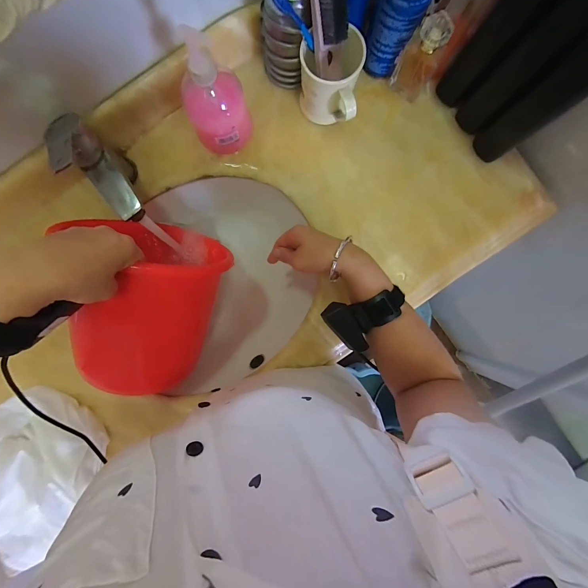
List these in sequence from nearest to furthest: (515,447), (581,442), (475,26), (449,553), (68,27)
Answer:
(449,553) < (515,447) < (68,27) < (475,26) < (581,442)

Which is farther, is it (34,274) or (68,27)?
(68,27)

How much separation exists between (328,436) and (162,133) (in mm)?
491

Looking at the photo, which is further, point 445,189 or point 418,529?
point 445,189

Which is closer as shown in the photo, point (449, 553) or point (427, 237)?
point (449, 553)

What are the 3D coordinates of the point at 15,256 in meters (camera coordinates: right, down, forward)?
(-0.205, -0.027, 0.204)

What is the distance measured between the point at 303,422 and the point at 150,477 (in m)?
0.12

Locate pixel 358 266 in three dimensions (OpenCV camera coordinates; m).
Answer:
(0.077, -0.034, 0.350)

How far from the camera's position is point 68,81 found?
33.7cm

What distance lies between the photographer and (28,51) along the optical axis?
295 millimetres

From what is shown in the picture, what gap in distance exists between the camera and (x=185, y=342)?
425mm

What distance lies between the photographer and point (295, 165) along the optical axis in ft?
1.47

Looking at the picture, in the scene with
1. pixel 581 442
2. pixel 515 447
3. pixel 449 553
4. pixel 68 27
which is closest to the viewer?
pixel 449 553

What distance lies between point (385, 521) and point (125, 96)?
0.53m

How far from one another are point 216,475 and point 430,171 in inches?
19.32

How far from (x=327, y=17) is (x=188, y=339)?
44.8 cm

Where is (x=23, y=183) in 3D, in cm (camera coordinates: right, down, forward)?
(-39.1, -16.1, 40.2)

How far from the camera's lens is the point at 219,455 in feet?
0.69

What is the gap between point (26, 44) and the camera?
11.48 inches

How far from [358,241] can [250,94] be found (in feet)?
0.96

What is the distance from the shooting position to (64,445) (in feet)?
1.38

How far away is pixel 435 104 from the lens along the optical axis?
17.93 inches

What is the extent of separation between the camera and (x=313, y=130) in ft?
1.47
